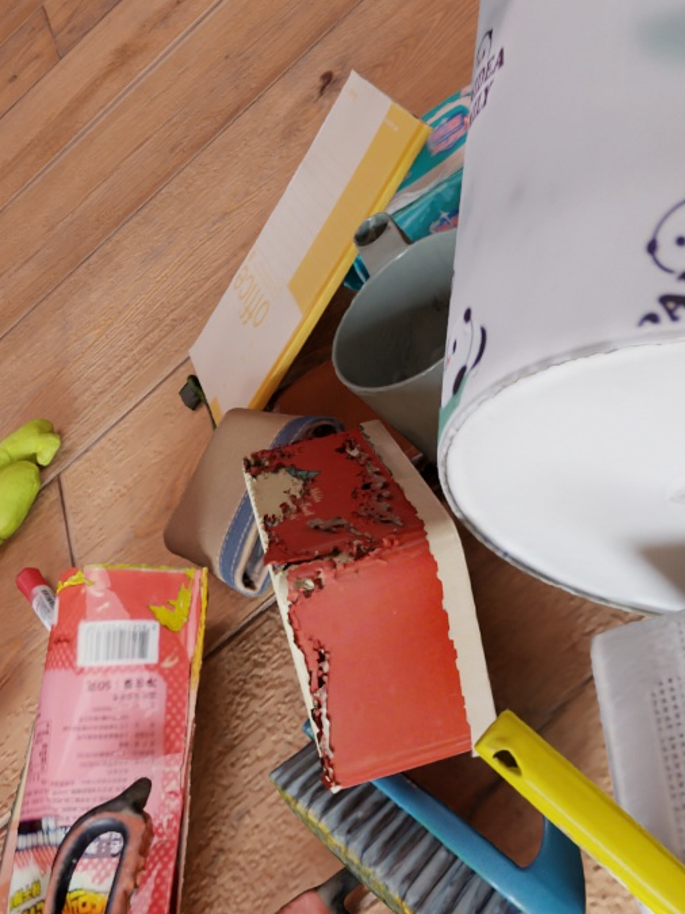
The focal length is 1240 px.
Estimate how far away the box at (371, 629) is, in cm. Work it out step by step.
Edges: (331, 433), (420, 765)
Real size ~ 13.0 cm
Size in pixels = sqrt((420 - 331)**2 + (765 - 433)**2) = 344 px
Distance from the camera = focal length * real size / size in pixels = 1240 * 13.0 / 344 = 46.9 cm
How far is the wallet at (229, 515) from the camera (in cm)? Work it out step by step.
Edges: (323, 416), (239, 594)
Real size ~ 9.7 cm
Size in pixels = sqrt((323 - 239)**2 + (594 - 416)**2) = 197 px
Distance from the camera = focal length * real size / size in pixels = 1240 * 9.7 / 197 = 61.1 cm
